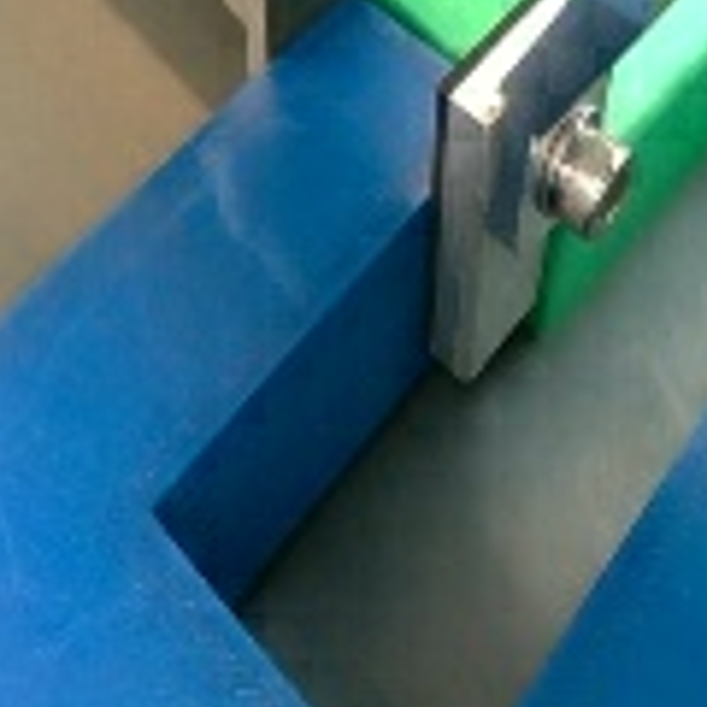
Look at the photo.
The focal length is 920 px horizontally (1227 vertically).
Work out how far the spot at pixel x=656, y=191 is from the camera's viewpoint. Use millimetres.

The spot at pixel x=656, y=191 sits about 158 mm away.

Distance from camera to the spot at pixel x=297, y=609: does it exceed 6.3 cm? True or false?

true

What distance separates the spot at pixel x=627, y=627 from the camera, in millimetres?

Approximately 103 mm.

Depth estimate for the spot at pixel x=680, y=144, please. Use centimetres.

Close to 16 cm.

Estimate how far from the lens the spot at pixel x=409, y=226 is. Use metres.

Roughly 0.13 m.

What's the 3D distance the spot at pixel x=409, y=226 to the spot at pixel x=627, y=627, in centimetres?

Around 5 cm.

